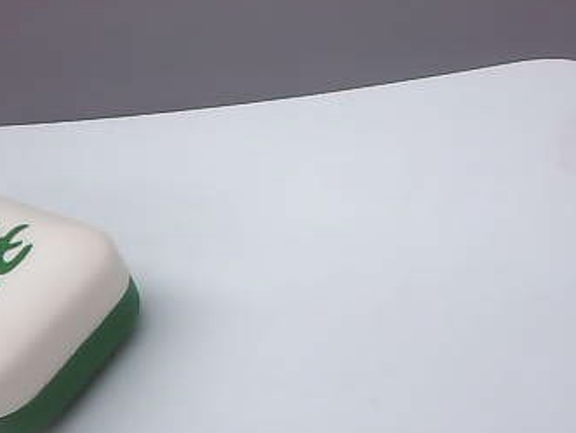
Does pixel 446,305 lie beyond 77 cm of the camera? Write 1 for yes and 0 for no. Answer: 0
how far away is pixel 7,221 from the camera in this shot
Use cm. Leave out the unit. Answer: 34.6
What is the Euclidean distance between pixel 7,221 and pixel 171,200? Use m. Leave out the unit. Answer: 0.104
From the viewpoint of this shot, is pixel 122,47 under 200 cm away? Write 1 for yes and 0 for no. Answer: 1
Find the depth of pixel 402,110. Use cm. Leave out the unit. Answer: 44.7
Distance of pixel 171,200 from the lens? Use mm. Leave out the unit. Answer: 432
